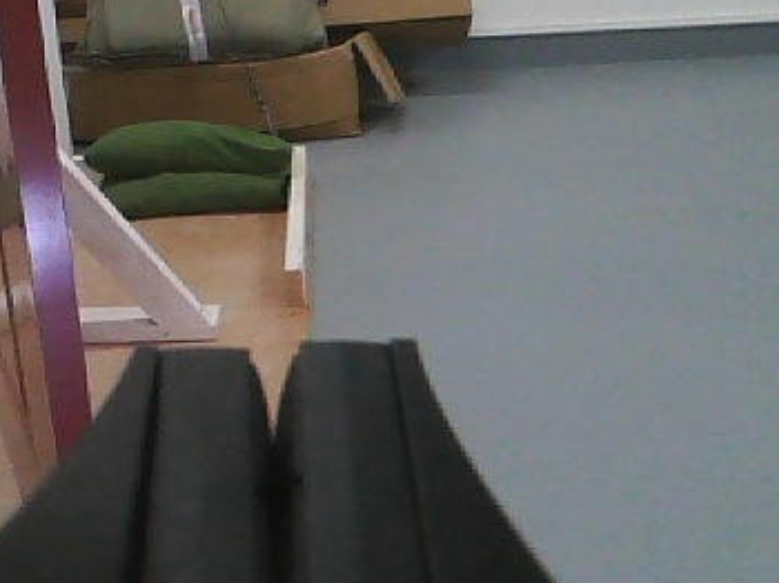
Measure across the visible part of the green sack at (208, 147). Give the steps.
Actual span ≈ 45.1 cm
Edge pixels: (85, 151), (290, 145)
Apparent span = √((290 − 85)² + (151 − 145)²) = 205 px
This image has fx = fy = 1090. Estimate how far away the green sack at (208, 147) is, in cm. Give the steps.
Depth = focal length × actual span ÷ apparent span = 1090 × 45.1 ÷ 205 = 239.8 cm
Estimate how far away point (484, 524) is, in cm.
8.6
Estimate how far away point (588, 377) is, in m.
1.77
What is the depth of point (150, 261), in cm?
187.1
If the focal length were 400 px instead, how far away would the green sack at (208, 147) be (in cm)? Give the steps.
Depth = focal length × actual span ÷ apparent span = 400 × 45.1 ÷ 205 = 88.0 cm
